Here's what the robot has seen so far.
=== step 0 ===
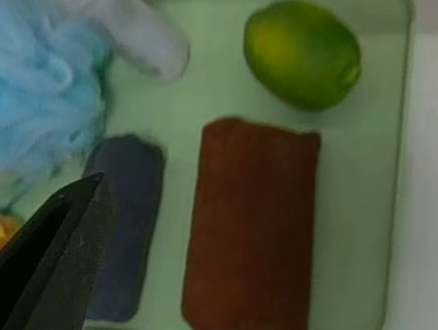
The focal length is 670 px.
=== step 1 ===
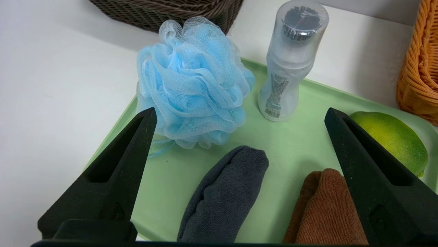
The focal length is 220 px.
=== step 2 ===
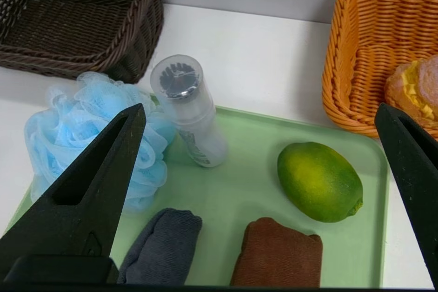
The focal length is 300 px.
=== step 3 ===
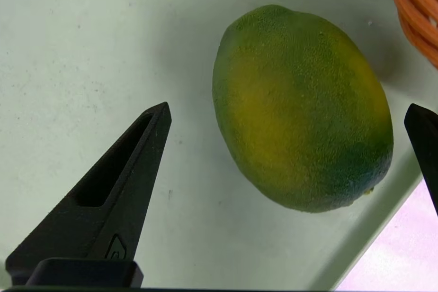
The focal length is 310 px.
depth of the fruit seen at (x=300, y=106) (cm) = 9.9
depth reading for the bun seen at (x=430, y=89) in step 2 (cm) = 28.3
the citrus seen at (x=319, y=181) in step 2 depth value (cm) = 26.4
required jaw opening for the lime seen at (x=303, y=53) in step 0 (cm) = 7.6
